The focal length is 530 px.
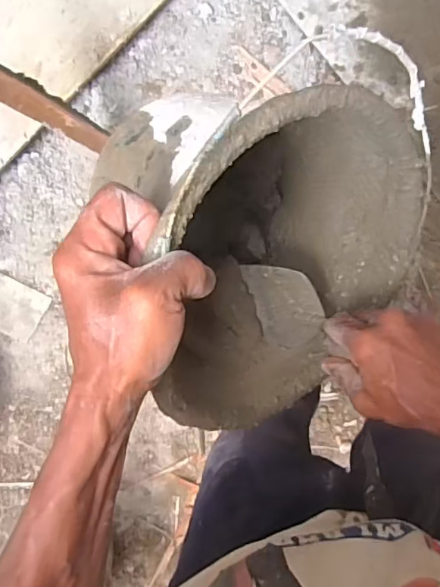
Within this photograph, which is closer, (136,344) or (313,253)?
(136,344)

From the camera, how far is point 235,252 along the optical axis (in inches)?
21.83

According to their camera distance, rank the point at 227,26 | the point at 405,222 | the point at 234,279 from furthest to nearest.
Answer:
1. the point at 227,26
2. the point at 234,279
3. the point at 405,222

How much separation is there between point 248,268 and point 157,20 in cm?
100.9

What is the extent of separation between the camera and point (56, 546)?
315mm

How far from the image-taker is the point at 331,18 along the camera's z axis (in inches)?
47.08

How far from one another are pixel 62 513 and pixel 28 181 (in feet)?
4.025

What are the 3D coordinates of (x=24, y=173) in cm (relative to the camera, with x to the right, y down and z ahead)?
(-48.8, -30.2, 139.3)

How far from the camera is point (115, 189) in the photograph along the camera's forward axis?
0.315 m

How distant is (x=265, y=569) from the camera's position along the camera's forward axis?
1.027ft

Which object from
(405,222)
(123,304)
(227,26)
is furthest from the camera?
(227,26)

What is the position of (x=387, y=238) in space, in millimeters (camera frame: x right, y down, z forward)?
(157, -52, 485)

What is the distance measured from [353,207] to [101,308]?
0.293 metres

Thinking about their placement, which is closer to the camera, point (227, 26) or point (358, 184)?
point (358, 184)

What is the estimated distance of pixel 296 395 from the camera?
0.515 metres

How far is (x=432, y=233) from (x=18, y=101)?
941 millimetres

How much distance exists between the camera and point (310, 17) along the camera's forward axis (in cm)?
120.9

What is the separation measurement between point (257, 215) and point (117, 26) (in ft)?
3.023

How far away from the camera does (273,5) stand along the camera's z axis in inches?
48.59

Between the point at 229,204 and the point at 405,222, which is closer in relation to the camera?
the point at 405,222

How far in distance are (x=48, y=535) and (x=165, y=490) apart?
1198 millimetres

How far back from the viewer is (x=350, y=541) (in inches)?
13.00

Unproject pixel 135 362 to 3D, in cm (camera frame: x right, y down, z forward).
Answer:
(-4.6, 3.8, 30.2)
